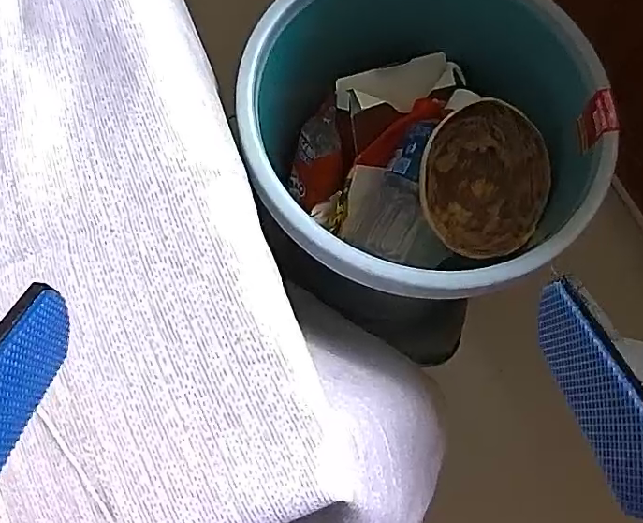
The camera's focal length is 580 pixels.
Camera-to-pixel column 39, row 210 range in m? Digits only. 0.238
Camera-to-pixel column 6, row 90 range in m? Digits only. 0.256
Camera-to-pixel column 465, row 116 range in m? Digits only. 0.358
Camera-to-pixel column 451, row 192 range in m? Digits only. 0.385
